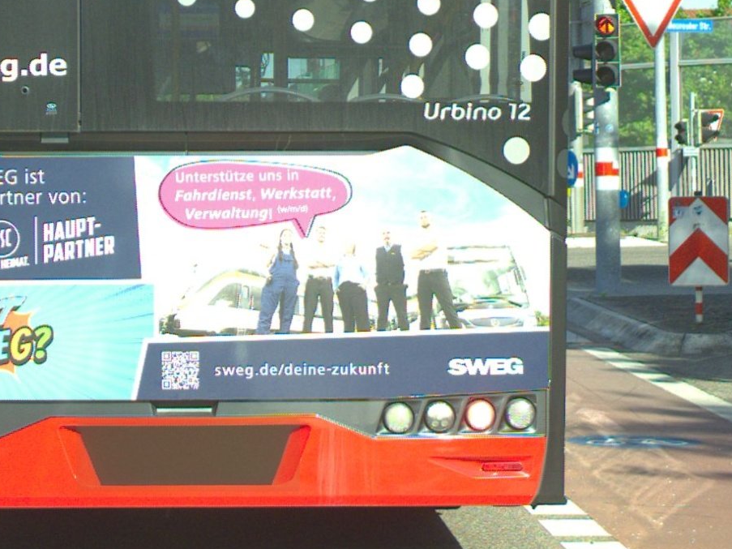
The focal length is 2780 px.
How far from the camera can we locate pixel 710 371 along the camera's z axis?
20.8 meters

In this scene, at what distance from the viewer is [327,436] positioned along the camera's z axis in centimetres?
912

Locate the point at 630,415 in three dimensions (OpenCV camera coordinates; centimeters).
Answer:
(163, 87, 1728)

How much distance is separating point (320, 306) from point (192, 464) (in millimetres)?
682

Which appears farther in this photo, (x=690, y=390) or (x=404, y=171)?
(x=690, y=390)

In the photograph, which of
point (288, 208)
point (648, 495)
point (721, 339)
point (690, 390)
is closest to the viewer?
point (288, 208)

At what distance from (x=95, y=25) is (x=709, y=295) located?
19780 mm

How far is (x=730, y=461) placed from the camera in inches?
583

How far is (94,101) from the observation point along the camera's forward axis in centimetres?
900

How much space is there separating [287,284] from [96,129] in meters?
0.80

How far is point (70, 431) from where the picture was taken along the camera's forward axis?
29.7 ft

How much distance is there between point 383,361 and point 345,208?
0.51 metres

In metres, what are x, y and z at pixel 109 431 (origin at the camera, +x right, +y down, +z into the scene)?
(-0.84, 0.51, 9.09)

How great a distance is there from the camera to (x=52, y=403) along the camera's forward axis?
905 centimetres

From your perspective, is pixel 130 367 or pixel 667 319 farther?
pixel 667 319

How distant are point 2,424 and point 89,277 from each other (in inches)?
22.4

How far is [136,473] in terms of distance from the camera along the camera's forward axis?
9.16m

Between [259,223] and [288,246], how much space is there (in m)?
0.45

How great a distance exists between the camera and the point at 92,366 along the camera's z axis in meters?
9.02

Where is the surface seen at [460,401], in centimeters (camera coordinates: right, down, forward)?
(31, 41, 911)

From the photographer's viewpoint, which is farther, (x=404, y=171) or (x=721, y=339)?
(x=721, y=339)

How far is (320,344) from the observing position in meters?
9.07

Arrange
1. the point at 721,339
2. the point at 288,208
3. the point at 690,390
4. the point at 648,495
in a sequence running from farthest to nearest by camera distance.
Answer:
the point at 721,339, the point at 690,390, the point at 648,495, the point at 288,208
